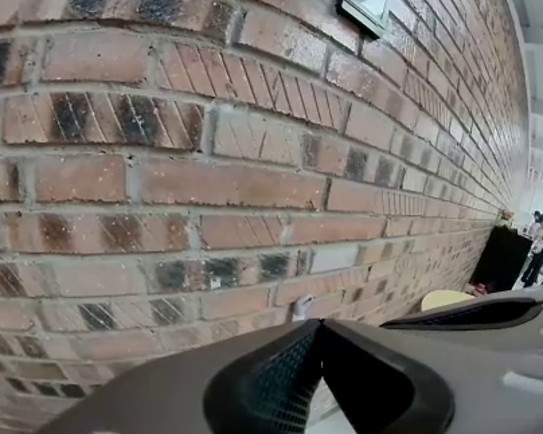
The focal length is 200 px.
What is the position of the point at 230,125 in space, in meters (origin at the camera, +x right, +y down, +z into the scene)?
(-0.049, -0.103, 0.225)

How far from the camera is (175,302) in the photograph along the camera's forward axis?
0.891 feet

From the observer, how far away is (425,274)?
0.637 m

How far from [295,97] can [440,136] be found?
0.423 meters

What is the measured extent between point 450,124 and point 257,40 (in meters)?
0.539

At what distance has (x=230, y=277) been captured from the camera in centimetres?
29.3

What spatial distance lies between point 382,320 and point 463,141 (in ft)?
2.238

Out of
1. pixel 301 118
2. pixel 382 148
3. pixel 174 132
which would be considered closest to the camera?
pixel 174 132

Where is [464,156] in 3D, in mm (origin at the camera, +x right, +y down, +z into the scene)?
(642, -223, 483)

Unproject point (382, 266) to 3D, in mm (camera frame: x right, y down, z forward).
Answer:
(279, 129, 455)

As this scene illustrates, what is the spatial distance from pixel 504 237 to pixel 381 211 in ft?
7.302

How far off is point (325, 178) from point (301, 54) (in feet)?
0.572

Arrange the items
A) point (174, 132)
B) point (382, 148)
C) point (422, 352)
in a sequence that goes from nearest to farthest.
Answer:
1. point (422, 352)
2. point (174, 132)
3. point (382, 148)

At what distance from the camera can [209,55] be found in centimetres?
18.9

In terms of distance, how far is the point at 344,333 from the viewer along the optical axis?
8.0 cm

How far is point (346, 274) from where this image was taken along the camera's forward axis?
40.1 cm

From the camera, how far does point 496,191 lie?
0.890 metres

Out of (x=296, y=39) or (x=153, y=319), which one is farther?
(x=153, y=319)

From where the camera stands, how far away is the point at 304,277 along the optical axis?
0.352m

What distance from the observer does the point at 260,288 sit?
321 millimetres

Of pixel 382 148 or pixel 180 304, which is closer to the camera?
pixel 180 304

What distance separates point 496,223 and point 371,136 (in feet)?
7.529

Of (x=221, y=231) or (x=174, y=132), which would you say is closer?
(x=174, y=132)
